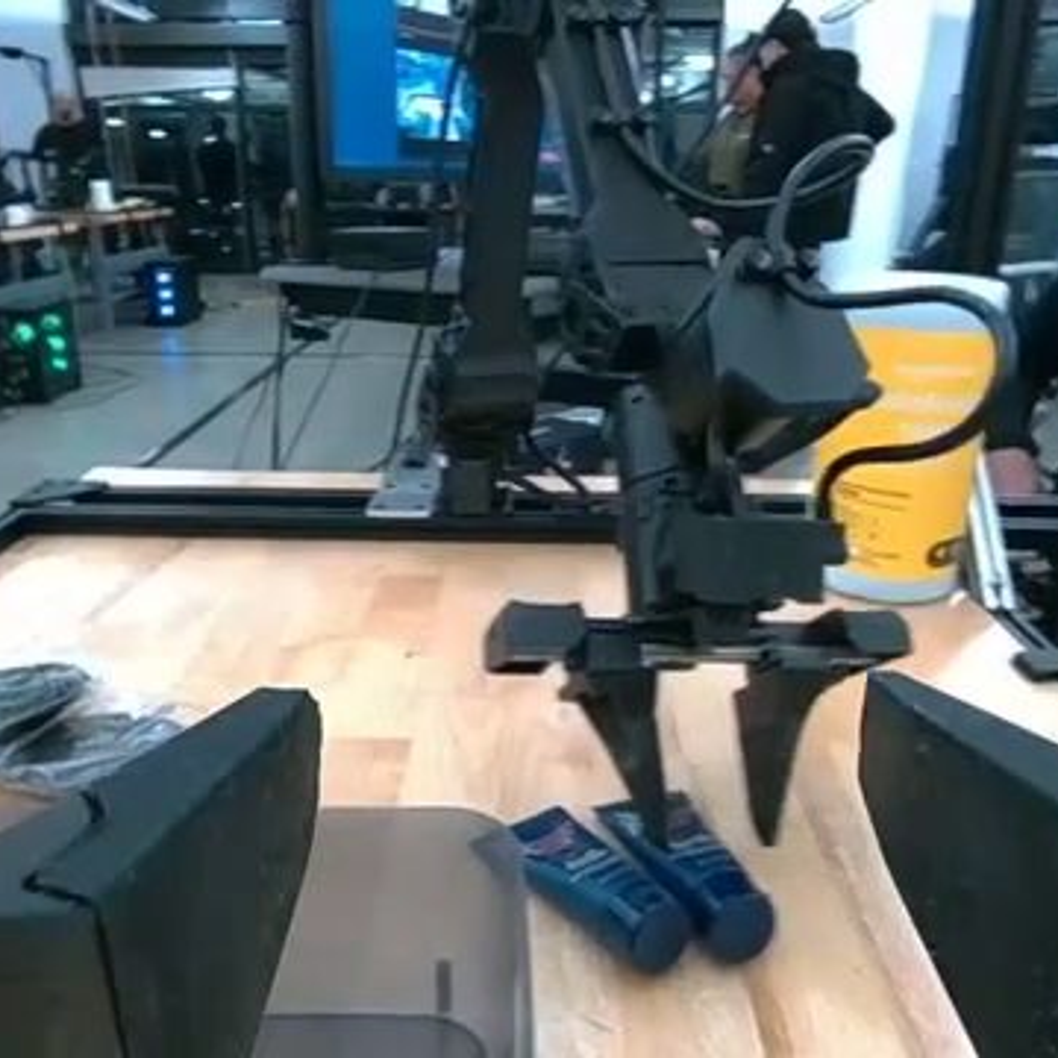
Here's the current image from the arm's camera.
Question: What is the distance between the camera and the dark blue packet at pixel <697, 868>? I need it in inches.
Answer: It's about 14.5 inches away.

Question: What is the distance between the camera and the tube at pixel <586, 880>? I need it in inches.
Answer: It's about 14.3 inches away.

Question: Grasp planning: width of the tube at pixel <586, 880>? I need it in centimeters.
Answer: 2.9 centimeters

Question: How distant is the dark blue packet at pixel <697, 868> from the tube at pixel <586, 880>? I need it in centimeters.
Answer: It's about 4.4 centimeters.

